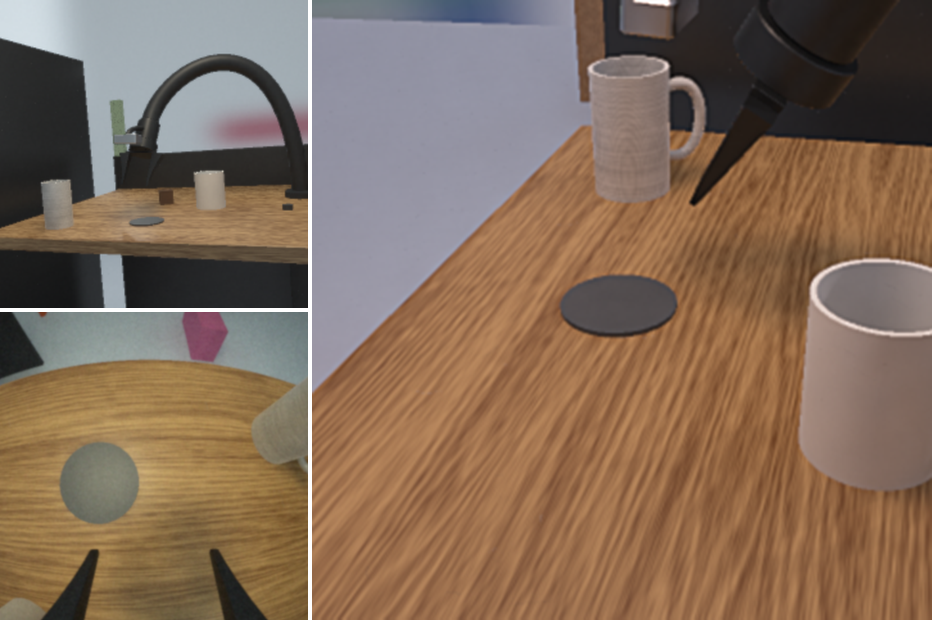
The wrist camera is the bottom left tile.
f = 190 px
Distance and direction, both horizontal and vertical, from the gripper's aim to the coaster at (99, 483)?
Answer: Go 56 mm left and 2 mm up.
How far ahead of your fingertips is the coaster at (99, 483), counting only the way the gripper faces?
Answer: About 90 mm along the axis.
